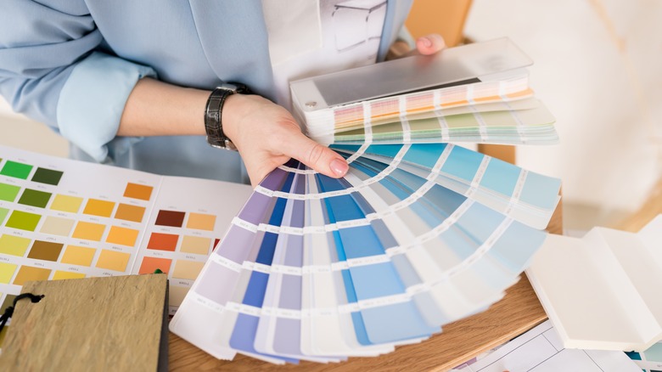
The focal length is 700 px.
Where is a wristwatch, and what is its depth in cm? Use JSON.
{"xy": [218, 113], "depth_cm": 70.3}
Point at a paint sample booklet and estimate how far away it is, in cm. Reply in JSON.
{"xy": [367, 252], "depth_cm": 57.0}
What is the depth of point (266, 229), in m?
0.589
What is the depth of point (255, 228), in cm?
58.9
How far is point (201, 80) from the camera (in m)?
0.741
